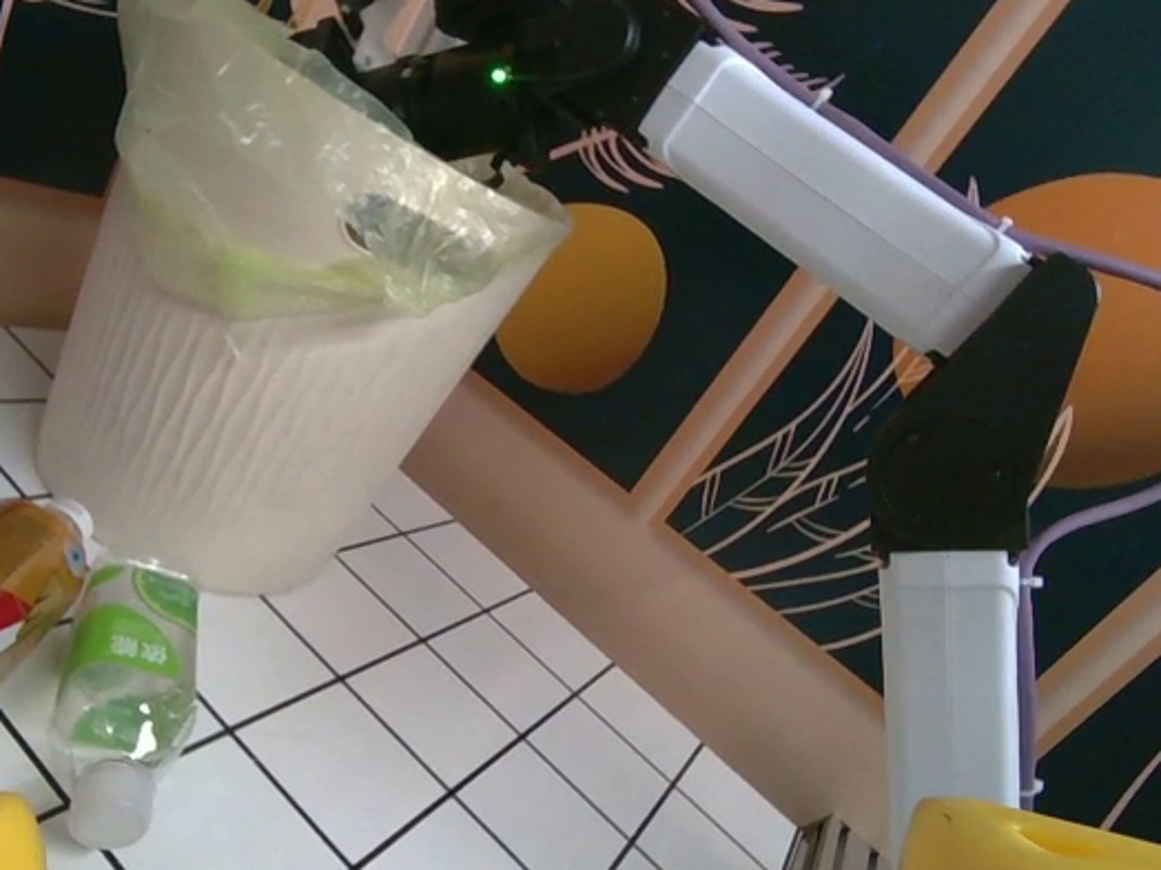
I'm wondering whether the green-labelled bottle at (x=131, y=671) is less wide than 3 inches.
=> Yes
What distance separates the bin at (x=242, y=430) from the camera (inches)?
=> 18.6 inches, roughly.
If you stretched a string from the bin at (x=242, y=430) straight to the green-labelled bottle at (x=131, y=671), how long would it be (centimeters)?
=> Roughly 14.3 centimeters in a straight line.
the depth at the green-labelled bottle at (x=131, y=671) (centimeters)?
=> Roughly 39.5 centimeters from the viewpoint.
